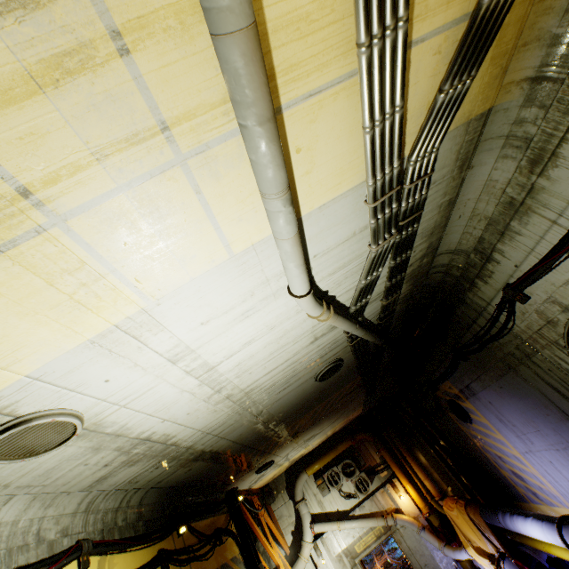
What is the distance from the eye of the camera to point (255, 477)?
1192cm

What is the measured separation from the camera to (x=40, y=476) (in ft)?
11.8

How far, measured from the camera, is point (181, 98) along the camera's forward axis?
5.61ft

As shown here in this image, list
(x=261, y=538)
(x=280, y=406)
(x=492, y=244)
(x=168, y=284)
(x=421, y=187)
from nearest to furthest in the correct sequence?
(x=168, y=284) → (x=421, y=187) → (x=492, y=244) → (x=280, y=406) → (x=261, y=538)

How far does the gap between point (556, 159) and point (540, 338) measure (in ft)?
10.4

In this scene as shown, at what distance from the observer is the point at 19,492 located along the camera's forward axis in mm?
3596

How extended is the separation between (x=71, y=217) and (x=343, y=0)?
7.29 ft

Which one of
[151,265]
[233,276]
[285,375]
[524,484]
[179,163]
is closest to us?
[179,163]

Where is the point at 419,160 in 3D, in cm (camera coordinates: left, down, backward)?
(-149, -137, -314)

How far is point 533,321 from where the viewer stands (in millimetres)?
4934

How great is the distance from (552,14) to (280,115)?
2.98m

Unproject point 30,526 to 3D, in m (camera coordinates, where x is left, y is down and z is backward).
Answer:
(3.46, 3.30, -3.88)

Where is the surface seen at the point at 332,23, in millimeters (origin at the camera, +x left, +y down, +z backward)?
(-318, -1712, -1866)

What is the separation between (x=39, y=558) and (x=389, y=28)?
22.9 ft

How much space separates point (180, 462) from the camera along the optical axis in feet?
19.5

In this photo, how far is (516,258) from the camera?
4.59 meters

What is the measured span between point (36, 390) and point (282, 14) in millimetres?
3583

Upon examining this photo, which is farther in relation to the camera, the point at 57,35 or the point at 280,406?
the point at 280,406

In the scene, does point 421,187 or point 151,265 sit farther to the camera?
point 421,187

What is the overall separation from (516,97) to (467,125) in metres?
0.63

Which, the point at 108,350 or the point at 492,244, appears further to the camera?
the point at 492,244

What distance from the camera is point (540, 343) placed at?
16.6 ft

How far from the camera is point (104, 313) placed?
2.46m
